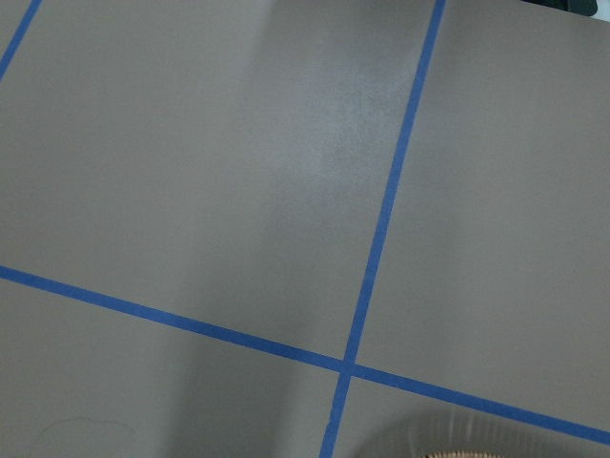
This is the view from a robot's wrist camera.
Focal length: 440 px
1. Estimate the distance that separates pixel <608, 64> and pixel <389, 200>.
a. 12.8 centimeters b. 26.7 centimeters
b
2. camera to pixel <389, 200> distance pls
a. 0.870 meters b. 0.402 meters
b
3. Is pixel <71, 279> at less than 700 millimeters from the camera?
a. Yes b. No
a
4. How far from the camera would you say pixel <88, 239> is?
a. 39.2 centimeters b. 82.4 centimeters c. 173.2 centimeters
a
